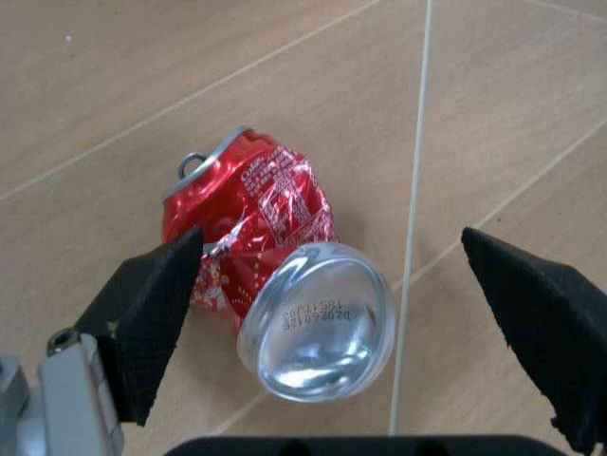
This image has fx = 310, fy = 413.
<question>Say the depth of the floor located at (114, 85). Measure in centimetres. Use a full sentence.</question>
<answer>Relative to the camera, the floor located at (114, 85) sits at a depth of 19.8 cm.</answer>
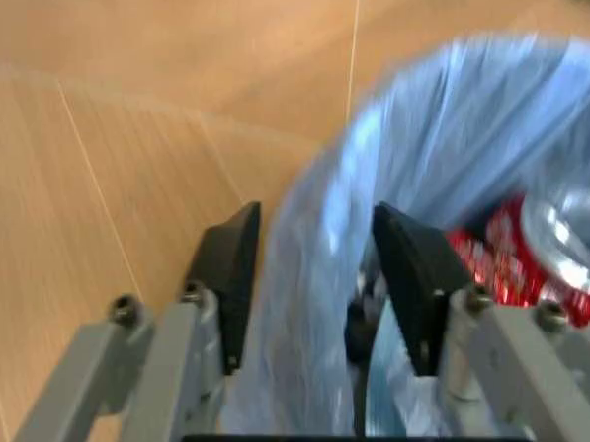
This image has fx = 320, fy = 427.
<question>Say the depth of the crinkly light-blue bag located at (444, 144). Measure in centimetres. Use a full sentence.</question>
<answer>Relative to the camera, the crinkly light-blue bag located at (444, 144) sits at a depth of 19.2 cm.</answer>
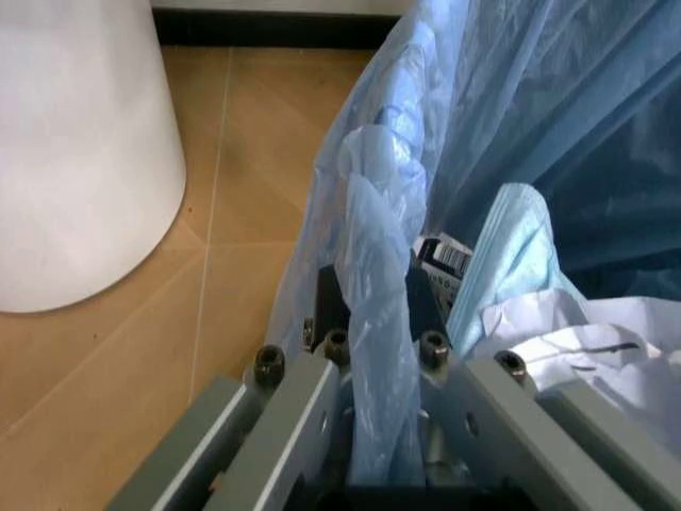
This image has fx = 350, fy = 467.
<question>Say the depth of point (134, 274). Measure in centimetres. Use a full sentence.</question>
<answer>Relative to the camera, point (134, 274) sits at a depth of 50.1 cm.</answer>
